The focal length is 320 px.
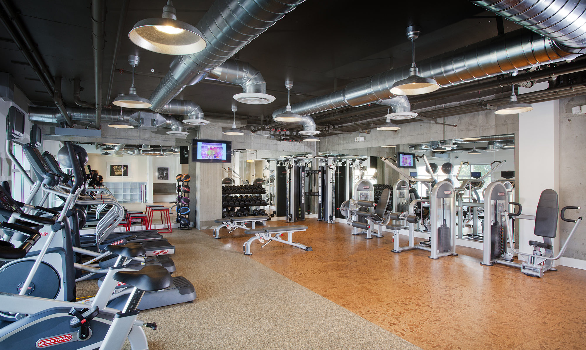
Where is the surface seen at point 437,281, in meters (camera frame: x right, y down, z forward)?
(2.21, 1.63, 4.86)

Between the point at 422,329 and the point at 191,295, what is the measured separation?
264 cm

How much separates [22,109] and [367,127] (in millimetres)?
8378

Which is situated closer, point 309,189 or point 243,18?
point 243,18

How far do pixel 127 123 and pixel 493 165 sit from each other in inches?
351

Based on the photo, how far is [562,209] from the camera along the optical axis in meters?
5.18

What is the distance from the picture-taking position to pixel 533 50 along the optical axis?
3.26 meters

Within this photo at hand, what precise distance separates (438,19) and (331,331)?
374 centimetres

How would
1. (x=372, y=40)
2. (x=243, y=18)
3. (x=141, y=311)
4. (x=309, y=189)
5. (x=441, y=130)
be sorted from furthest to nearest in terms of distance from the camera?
(x=309, y=189)
(x=441, y=130)
(x=372, y=40)
(x=141, y=311)
(x=243, y=18)

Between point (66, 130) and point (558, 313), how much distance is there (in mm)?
10245

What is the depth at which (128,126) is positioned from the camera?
7.49 metres

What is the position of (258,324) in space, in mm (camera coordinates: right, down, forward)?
(-364, 1575, 3350)

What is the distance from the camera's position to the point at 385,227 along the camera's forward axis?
7.64 m

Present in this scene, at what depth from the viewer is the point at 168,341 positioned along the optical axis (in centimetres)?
297

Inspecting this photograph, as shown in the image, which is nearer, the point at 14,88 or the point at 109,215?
the point at 109,215

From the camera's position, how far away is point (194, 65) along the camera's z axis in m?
3.96

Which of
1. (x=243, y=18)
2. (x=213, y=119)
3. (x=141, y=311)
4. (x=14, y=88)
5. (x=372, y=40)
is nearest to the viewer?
(x=243, y=18)

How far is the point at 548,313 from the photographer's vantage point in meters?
3.74

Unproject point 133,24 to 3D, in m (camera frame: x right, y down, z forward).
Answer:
(-2.06, -1.94, 4.09)

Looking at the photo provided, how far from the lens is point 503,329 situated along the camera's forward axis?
3307 mm

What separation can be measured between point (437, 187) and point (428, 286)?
2372 millimetres

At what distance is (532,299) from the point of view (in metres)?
4.19

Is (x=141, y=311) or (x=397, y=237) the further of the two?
(x=397, y=237)
